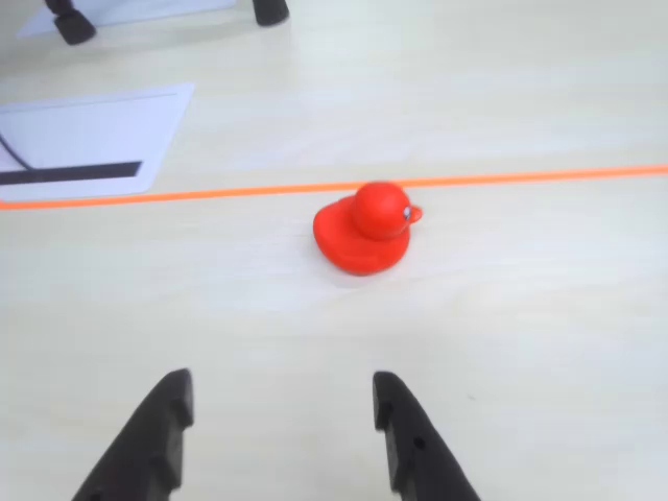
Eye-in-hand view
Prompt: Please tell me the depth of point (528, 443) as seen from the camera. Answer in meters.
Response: 0.17

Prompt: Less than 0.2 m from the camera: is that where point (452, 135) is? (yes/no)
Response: no

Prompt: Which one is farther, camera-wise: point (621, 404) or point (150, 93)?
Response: point (150, 93)

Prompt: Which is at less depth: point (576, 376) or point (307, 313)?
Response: point (576, 376)

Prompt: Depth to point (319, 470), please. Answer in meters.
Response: 0.18

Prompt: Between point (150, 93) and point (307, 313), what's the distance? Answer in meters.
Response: 0.37

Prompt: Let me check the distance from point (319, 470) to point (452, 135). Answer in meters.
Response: 0.30

